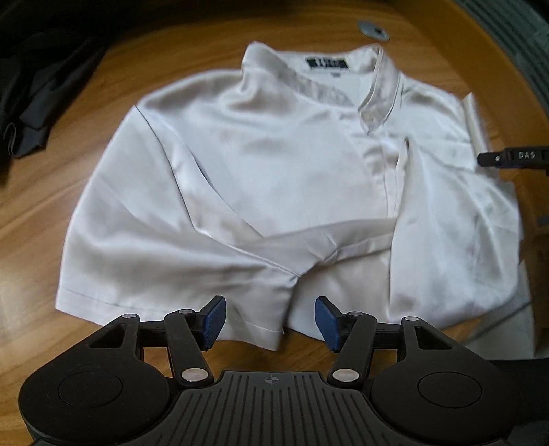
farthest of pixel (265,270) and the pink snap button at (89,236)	no pink snap button in view
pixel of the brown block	not found
